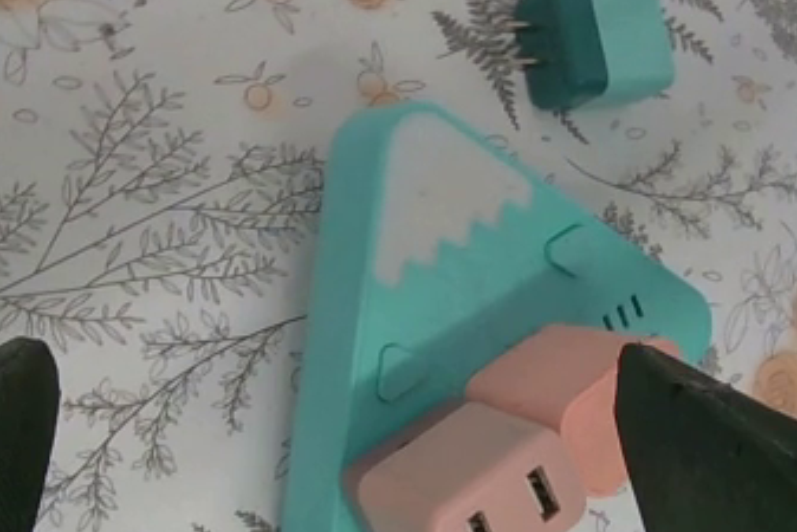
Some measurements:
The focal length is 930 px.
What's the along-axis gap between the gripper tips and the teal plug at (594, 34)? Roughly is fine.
17 centimetres
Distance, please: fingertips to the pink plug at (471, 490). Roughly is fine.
7 centimetres
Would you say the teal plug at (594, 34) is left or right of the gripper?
right
